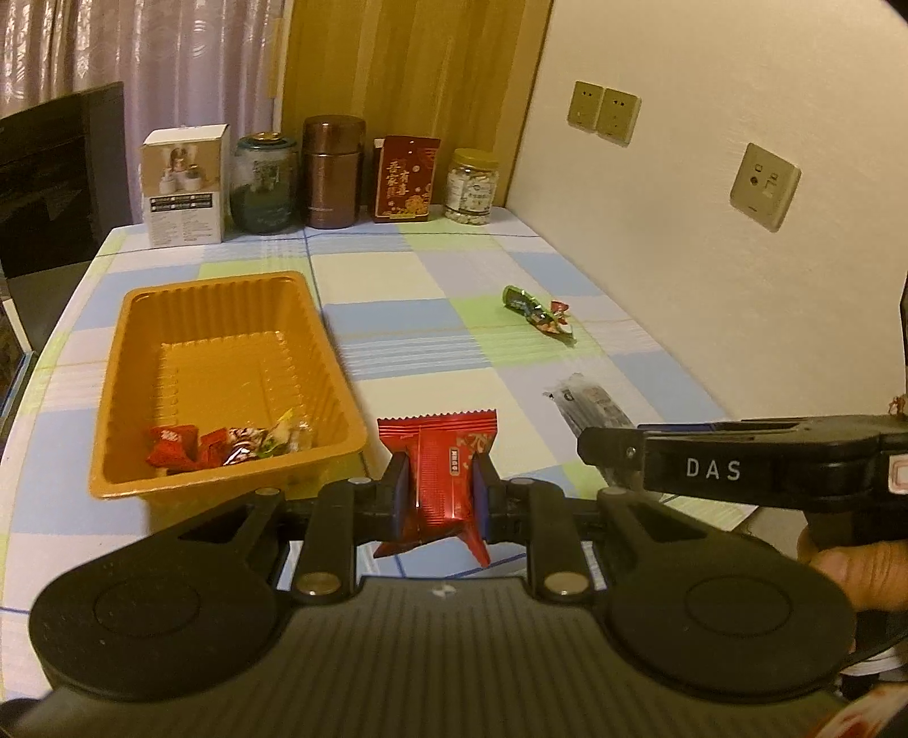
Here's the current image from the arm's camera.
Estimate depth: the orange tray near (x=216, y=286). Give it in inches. 16.4 in
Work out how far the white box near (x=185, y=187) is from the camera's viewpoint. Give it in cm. 52.9 cm
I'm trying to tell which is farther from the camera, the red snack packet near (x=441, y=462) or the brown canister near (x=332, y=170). The brown canister
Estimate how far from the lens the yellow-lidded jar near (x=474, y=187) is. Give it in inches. 30.1 in
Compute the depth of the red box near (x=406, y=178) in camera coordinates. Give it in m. 0.710 m
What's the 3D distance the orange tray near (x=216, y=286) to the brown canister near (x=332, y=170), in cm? 33.6 cm
